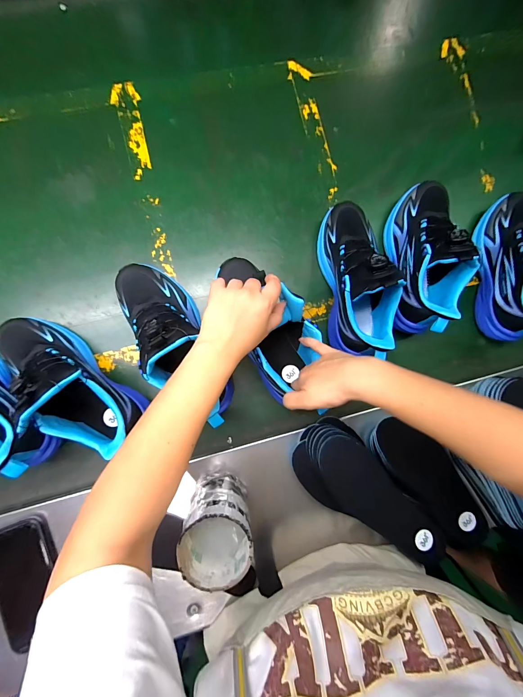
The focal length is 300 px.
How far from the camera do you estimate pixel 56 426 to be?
0.358 m

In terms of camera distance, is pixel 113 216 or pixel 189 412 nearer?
pixel 189 412

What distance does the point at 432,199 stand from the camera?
480 millimetres

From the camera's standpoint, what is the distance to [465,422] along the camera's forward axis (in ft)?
0.814

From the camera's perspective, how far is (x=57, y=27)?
19.07 inches

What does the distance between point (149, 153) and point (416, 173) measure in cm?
46.2

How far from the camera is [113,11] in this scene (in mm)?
497

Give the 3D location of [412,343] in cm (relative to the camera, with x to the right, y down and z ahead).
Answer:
(28.5, -0.9, 56.7)

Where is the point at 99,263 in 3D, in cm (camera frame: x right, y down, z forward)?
(-25.2, -13.2, 46.4)

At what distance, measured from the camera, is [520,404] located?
392 mm

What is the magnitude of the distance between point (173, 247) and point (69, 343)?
20.9 centimetres

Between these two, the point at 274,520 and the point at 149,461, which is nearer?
the point at 149,461

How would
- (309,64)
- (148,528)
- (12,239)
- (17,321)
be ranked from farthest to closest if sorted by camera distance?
(309,64), (12,239), (17,321), (148,528)

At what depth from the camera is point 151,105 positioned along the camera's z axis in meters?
0.483

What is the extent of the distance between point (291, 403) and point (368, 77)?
1.984 ft

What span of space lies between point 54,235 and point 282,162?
385 millimetres

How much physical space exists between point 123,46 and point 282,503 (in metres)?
0.841

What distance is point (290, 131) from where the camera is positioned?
0.505 meters

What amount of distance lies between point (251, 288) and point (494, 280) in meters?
0.422

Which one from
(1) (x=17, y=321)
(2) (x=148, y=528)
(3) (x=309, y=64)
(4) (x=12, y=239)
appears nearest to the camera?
(2) (x=148, y=528)

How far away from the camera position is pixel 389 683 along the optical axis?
0.574 feet

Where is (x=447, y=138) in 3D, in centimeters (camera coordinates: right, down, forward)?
(34.5, -38.9, 55.4)
